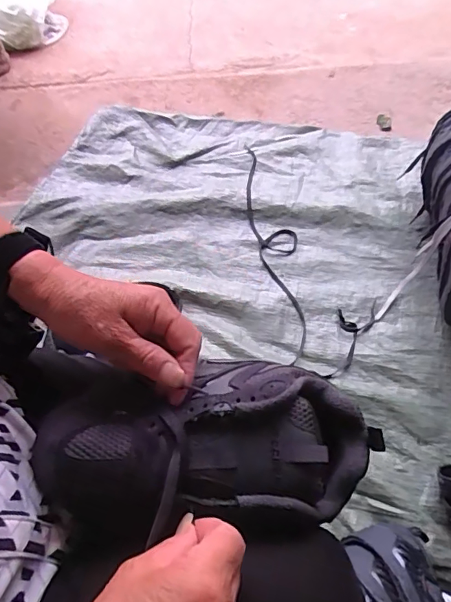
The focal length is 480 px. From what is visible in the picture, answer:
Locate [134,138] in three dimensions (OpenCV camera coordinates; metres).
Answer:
(-0.192, -0.344, 1.008)

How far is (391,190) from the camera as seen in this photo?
973 mm

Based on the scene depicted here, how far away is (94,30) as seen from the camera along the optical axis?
1271 millimetres

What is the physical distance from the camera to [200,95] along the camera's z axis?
1.123 metres

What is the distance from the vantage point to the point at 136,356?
338mm

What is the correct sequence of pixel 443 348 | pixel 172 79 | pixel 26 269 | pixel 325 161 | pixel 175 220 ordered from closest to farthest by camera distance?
pixel 26 269 → pixel 443 348 → pixel 175 220 → pixel 325 161 → pixel 172 79

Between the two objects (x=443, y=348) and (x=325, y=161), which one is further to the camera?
(x=325, y=161)

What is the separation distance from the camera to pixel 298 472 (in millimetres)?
331

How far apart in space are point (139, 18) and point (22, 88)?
0.404 m

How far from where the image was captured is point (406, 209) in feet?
3.092

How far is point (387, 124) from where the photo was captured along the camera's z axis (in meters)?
1.105

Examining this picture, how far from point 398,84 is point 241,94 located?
15.73 inches

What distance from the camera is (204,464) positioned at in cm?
33.6

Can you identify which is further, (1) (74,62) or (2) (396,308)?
(1) (74,62)

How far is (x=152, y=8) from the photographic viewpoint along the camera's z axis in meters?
1.333

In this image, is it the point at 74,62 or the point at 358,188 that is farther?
the point at 74,62

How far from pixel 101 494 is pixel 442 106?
1.168 metres

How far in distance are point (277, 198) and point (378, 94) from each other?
43.8 centimetres

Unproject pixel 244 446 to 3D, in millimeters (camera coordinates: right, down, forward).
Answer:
(13, 100, 338)

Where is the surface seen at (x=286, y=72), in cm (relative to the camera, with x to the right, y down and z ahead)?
(15.4, -58.0, 121.4)

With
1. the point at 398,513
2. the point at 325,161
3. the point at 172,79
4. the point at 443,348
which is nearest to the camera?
the point at 398,513

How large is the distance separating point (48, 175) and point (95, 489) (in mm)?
783

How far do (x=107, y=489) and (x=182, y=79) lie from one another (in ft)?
3.505
